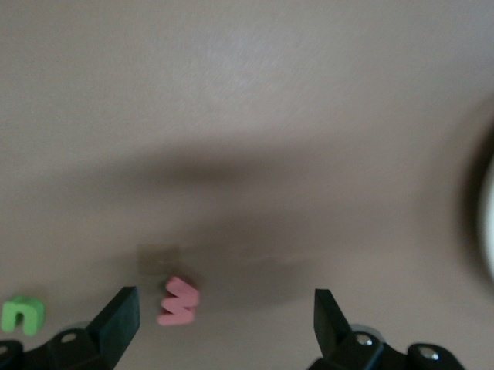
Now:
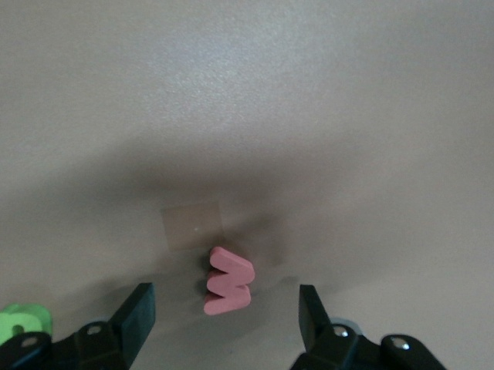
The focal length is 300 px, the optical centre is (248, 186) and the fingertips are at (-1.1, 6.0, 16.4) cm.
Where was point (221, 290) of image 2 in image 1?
[172, 308]
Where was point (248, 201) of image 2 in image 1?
[200, 246]
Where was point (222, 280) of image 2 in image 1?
[174, 301]
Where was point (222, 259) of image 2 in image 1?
[176, 286]
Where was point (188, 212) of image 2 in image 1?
[156, 248]
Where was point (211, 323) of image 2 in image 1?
[163, 331]
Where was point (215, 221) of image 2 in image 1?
[175, 257]
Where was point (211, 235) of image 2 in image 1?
[170, 267]
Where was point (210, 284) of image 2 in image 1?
[164, 303]
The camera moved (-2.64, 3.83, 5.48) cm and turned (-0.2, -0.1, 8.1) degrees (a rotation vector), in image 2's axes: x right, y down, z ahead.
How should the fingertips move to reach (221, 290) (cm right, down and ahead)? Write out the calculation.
Match in image 1: (172, 308)
Lens distortion: small
Corrected for the turn = (172, 308) rotated by (0.2, 0.1, -8.1) degrees = (191, 316)
Parallax in x = 191 - 221 = -30 px
Pixels from centre = 191 - 248 = -57 px
Depth = (focal length * move right - pixels from centre * move ahead) / parallax = (300 * (-2.64) - (-57) * 5.48) / (-30) = (-792 - (-312.36)) / (-30) = -479.64 / (-30) = 16.0 cm
Right of the camera = (x - centre x) * depth / focal length = (221 - 248) * 16.0 / 300 = -1.4 cm
Down from the camera = (y - centre y) * depth / focal length = (290 - 186) * 16.0 / 300 = 5.5 cm
Offset = (right, down, depth) - fingertips = (-1.4, 5.5, 16.0) - (-1.1, 6.0, 16.4) = (-0.3, -0.5, -0.4) cm
Would closing now pinch that exact spot? yes
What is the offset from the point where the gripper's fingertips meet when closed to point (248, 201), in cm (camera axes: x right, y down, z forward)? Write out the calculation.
Match in image 1: (200, 246)
Lens distortion: small
Corrected for the turn = (200, 246) rotated by (0.2, 0.1, -8.1) degrees = (209, 251)
Parallax in y = 251 - 201 = 50 px
Pixels from centre = 251 - 186 = 65 px
Depth = (focal length * move down - pixels from centre * move ahead) / parallax = (300 * 3.83 - 65 * 5.48) / 50 = (1149 - 356.2) / 50 = 792.8 / 50 = 15.9 cm
Right of the camera = (x - centre x) * depth / focal length = (248 - 248) * 15.9 / 300 = 0.0 cm
Down from the camera = (y - centre y) * depth / focal length = (201 - 186) * 15.9 / 300 = 0.8 cm
Offset = (right, down, depth) - fingertips = (0.0, 0.8, 15.9) - (-1.1, 6.0, 16.4) = (1.1, -5.2, -0.5) cm
Would closing now pinch that exact spot? no
